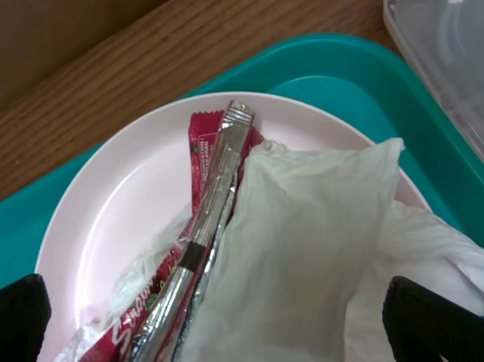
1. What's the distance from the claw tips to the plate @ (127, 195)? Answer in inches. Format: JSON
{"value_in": 4.1}
